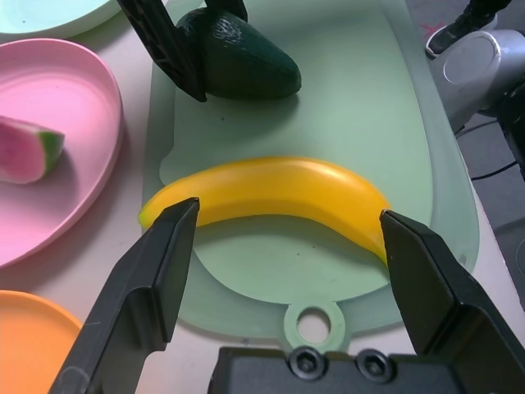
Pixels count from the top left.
farther from camera: the banana or the watermelon wedge? Reply in plain English. Answer: My answer is the watermelon wedge.
width check, the avocado vs 2.3 centimeters: is it wider Answer: Yes.
From where this photo was taken, how far away is the avocado? Reply in plain English. Answer: Maybe 20.5 centimeters.
How far is the pink plate from where the picture was taken? Reply in plain English. Answer: 26.7 centimeters, roughly.
